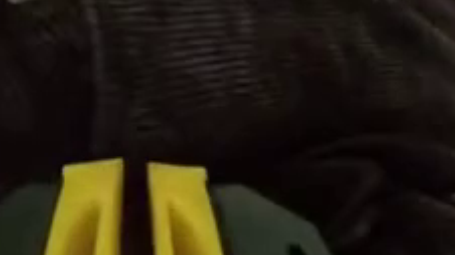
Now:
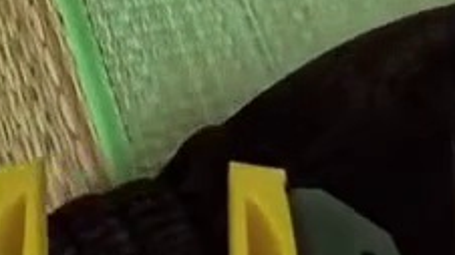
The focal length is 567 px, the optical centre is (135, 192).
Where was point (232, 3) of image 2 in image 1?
out of view
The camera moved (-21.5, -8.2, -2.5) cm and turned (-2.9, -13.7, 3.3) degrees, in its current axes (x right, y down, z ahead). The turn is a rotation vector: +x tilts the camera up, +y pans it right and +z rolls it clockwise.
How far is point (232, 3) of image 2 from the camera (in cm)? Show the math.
In image 1: out of view, so can't triangulate
Depth: about 27.9 cm
